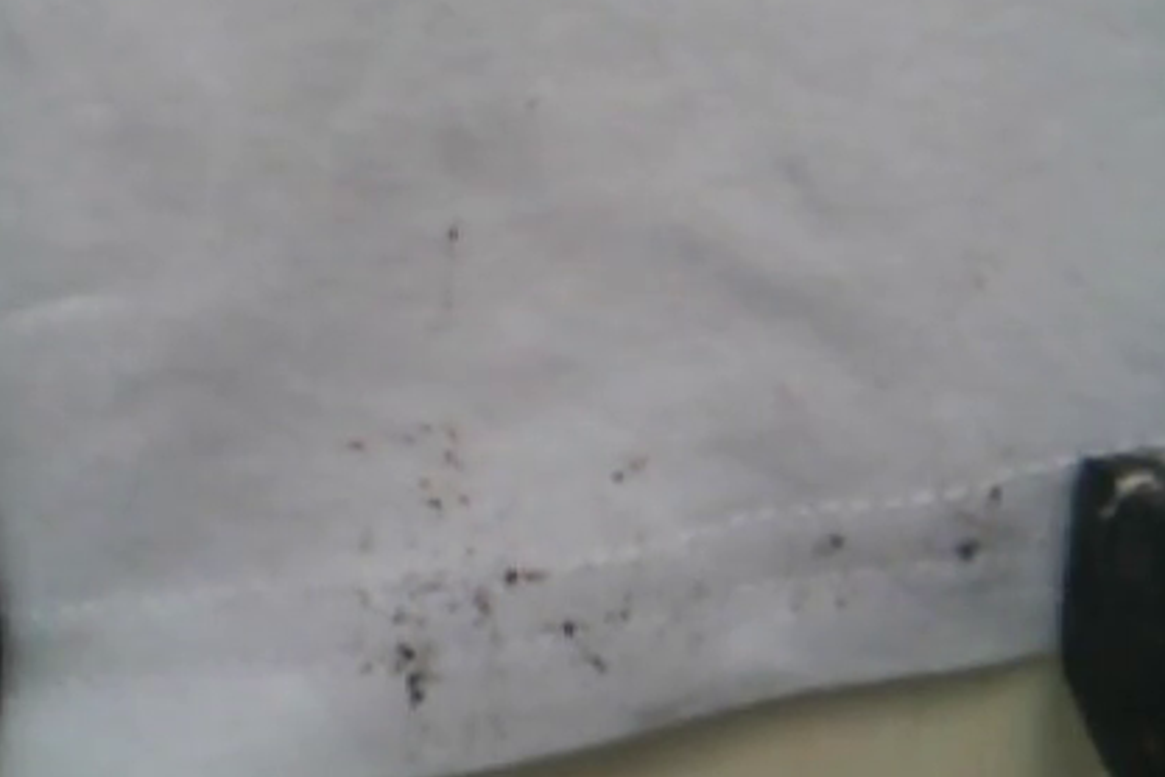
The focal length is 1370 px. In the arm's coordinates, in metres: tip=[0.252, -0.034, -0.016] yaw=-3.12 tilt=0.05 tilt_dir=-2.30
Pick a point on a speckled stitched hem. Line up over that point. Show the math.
Speckled stitched hem: at (540, 607)
Going straight down, the gripper lands at: (524, 556)
Gap right in the picture ≈ 0.001 m
Gap up in the picture ≈ -0.006 m
Picture right, in the arm's axes = (cos(yaw), sin(yaw)) = (cos(-3.12), sin(-3.12)) = (-1.000, -0.022)
Picture up, in the arm's axes = (-sin(yaw), cos(yaw)) = (0.022, -1.000)
Move = gap right * picture right + gap up * picture up = 0.001 * (-1.000, -0.022) + (-0.006) * (0.022, -1.000) = (-0.001, 0.006) m
New position = tip + move = (0.252, -0.034) + (-0.001, 0.006) = (0.251, -0.028) m
Length of the move = sqrt((-0.001)^2 + 0.006^2) = 0.006 m
Lined up to begin with (within 0.02 m)? 0.006 < 0.02, so yes
